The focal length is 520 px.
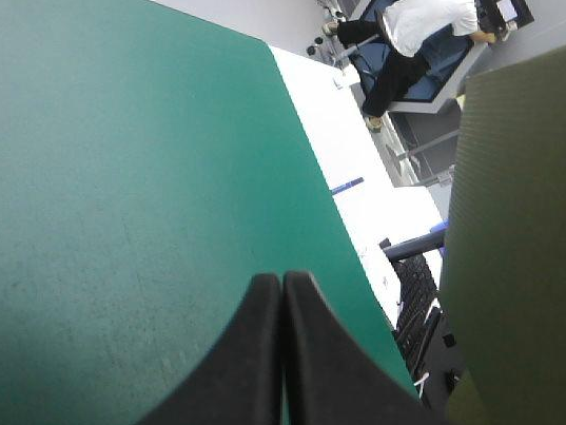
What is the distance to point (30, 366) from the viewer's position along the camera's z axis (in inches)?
14.70

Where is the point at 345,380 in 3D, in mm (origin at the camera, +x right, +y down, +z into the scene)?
(9, 24, 77)

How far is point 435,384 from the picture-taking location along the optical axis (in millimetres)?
1038

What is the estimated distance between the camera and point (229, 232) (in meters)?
0.623

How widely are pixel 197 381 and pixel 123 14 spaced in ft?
2.036

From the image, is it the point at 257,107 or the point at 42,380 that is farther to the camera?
the point at 257,107

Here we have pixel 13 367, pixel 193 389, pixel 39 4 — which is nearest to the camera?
pixel 193 389

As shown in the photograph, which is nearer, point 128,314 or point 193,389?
point 193,389

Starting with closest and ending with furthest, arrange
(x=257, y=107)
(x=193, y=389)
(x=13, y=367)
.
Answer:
1. (x=193, y=389)
2. (x=13, y=367)
3. (x=257, y=107)

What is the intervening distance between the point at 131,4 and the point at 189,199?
262 millimetres

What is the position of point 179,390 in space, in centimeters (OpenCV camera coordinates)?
(-1.4, 2.4, 7.4)

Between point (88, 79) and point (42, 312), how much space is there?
0.809 feet

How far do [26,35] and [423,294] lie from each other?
0.950 metres

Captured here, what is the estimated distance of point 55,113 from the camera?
1.554ft

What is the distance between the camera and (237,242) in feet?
2.065

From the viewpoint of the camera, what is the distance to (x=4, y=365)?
0.360 m

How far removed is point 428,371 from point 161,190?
0.705 m

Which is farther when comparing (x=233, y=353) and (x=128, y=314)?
(x=128, y=314)

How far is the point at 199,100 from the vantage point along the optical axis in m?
0.677

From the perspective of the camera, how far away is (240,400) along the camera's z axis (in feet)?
0.236

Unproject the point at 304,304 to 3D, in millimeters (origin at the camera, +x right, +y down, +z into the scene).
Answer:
(4, 17, 100)

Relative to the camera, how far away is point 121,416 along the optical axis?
420mm

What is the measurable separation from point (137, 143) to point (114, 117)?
1.41 inches
